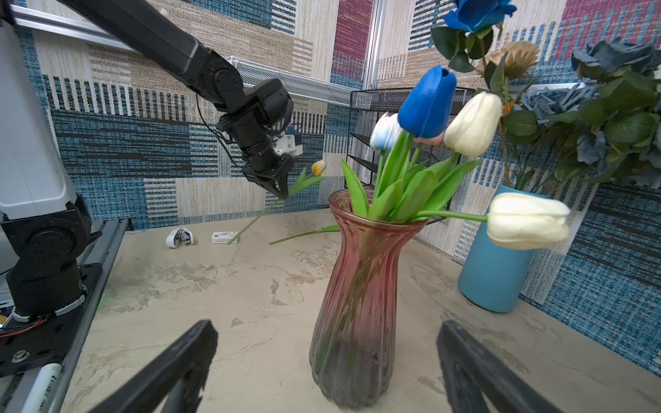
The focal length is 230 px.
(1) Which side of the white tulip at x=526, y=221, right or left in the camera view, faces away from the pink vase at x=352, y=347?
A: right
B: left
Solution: A
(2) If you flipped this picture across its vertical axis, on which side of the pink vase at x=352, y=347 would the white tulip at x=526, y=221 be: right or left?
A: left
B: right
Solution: A
